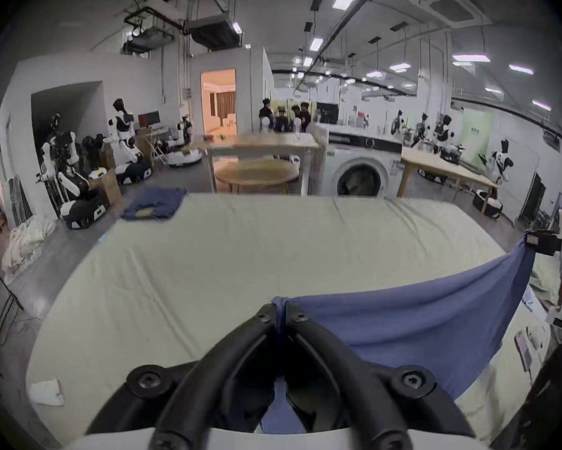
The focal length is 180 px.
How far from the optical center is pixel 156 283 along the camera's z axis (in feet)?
1.319

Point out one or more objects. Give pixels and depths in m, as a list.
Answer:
- pale green bed [234,263]: 0.495 m

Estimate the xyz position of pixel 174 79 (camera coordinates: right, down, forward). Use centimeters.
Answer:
(-305.5, -422.2, 363.7)

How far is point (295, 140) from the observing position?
4.191 feet

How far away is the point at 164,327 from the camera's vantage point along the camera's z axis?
311 millimetres

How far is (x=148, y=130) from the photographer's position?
3345mm

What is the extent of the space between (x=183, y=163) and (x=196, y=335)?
139.81 inches

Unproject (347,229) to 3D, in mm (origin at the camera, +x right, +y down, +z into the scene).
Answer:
(244, 17, 648)

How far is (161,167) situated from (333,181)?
364.8 cm

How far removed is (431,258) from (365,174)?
86.4 centimetres

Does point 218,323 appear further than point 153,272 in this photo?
No

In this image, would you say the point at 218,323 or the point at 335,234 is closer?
the point at 218,323

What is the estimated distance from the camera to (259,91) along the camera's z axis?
4.712 metres

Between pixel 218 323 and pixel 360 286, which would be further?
pixel 360 286

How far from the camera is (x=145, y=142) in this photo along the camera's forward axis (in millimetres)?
3077

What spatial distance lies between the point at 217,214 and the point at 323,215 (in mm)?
419

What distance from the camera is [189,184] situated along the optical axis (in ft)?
8.163

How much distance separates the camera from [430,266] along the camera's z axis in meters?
0.480
